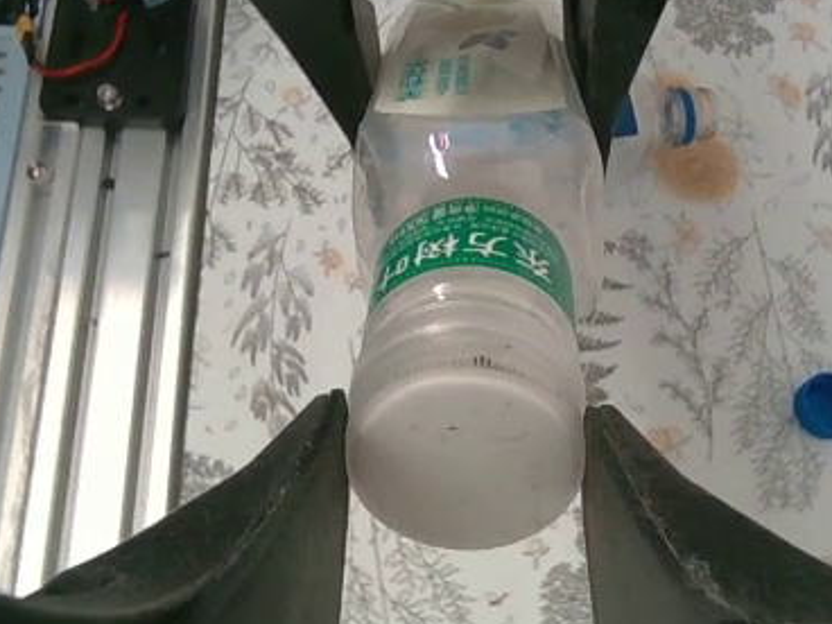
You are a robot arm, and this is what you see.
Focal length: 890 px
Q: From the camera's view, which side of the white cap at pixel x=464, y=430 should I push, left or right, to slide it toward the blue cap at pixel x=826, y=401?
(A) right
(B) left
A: (B)
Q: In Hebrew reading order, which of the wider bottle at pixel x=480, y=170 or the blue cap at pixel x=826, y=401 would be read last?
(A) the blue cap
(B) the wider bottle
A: (B)
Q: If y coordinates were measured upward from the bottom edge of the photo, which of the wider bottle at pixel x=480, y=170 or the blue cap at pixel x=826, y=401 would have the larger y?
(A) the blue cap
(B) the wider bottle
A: (B)
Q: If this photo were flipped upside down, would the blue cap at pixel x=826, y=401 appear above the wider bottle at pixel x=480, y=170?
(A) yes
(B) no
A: (A)
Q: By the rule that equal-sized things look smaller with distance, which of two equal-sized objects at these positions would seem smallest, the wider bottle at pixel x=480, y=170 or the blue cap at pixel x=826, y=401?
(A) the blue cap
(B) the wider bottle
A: (A)
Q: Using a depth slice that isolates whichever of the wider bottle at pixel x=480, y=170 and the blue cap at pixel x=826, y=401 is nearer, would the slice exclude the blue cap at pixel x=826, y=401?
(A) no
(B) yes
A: (B)
